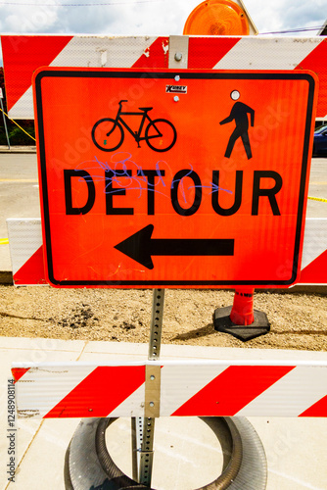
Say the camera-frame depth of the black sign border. approx. 1.46 m
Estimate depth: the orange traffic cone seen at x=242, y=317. approx. 3.22 m
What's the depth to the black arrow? approx. 1.59 m
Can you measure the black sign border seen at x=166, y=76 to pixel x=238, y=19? approx. 0.32 m
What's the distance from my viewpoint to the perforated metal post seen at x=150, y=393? approx. 1.65 m
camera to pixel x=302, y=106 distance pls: approx. 1.49 m
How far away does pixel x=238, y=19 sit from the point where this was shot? approx. 1.57 m
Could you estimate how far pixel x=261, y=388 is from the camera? approx. 1.65 m
